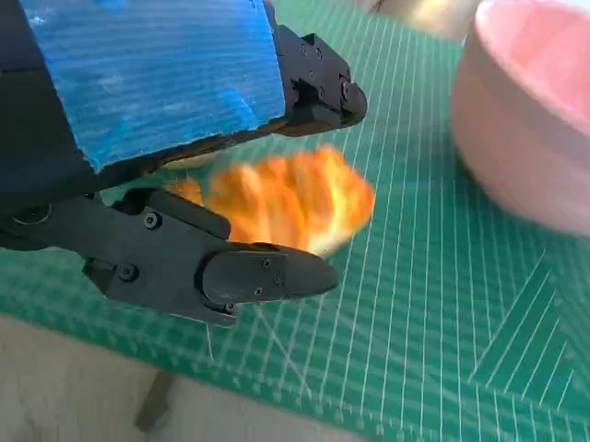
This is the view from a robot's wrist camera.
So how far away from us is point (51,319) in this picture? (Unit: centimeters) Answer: 15.4
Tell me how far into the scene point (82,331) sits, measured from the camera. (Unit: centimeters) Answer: 15.5
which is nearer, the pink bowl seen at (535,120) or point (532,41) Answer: pink bowl seen at (535,120)
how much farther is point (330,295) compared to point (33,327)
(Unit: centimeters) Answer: 3.9
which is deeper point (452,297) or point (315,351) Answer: point (452,297)
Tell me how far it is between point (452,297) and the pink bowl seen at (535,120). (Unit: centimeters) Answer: 10.3
